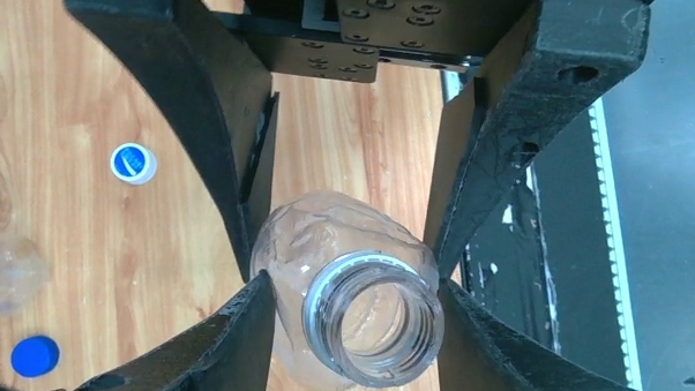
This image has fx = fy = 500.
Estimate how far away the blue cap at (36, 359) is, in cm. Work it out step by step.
Real size ≈ 2.9 cm
Opposite edges: (29, 337), (41, 374)
Apparent size = √((41 - 29)² + (374 - 337)²) = 39 px
Depth = focal length × real size / apparent size = 500 × 2.9 / 39 = 37.2 cm
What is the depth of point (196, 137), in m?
0.13
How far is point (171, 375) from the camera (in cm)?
7.7
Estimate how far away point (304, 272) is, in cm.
13.7
